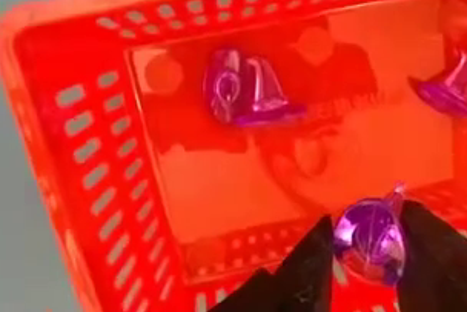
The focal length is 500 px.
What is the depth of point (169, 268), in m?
0.16
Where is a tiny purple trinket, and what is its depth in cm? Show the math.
Position in the image: (249, 103)
Edges: (204, 79), (287, 100)
Size in the image = √((287 − 204)² + (100 − 79)²) = 86 px
Actual size ≈ 2.8 cm
Depth = focal length × actual size ÷ size in the image = 500 × 2.8 ÷ 86 = 16.3 cm
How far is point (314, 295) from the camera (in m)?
0.07
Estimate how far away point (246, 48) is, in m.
0.16
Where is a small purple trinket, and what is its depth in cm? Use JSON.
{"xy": [443, 91], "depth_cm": 17.2}
